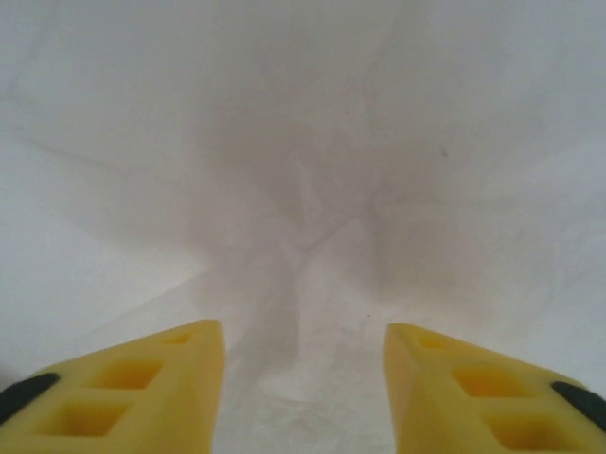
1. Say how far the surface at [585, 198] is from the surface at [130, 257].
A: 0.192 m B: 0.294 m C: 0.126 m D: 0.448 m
C
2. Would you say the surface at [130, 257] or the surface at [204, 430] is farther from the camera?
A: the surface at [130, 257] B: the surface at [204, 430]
A
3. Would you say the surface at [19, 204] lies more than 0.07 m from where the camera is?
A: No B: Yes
B
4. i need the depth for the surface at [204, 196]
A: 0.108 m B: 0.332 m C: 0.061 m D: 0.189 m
A
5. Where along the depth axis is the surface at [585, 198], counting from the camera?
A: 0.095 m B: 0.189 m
A
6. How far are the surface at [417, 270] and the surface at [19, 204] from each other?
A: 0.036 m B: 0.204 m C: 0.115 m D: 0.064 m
C
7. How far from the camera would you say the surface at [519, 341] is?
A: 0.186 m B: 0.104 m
B
